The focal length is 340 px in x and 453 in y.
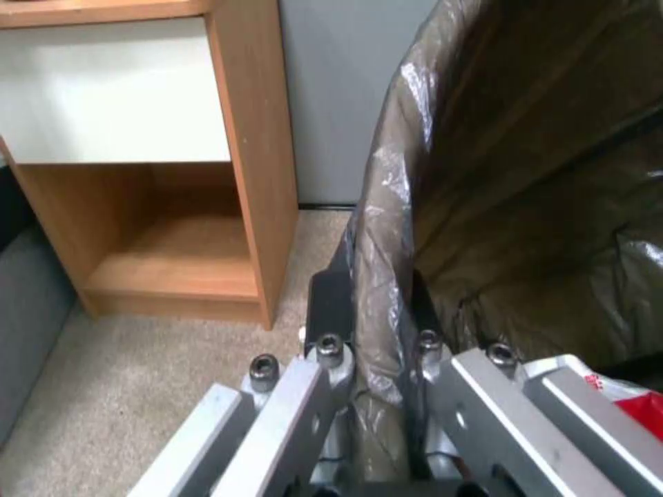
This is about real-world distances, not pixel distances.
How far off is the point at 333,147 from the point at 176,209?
1.288 feet

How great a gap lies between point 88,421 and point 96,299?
0.20 metres

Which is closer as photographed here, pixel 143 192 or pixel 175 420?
pixel 175 420

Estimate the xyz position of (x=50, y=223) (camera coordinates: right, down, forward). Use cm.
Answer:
(-49.3, -4.1, 59.0)

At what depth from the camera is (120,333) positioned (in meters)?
0.66

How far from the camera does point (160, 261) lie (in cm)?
69.5

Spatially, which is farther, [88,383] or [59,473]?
[88,383]

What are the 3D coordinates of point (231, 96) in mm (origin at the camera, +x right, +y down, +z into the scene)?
(-131, -157, 447)

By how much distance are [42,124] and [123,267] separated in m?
0.26

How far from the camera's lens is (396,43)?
0.67 meters

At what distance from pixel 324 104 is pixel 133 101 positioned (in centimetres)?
40.0

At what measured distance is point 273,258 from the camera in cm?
65.9

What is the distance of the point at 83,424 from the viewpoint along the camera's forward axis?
550mm

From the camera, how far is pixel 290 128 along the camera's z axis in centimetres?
76.9

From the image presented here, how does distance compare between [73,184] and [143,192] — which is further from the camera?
[143,192]

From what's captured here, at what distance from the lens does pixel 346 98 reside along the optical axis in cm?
73.5

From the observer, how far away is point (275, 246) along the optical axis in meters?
0.68
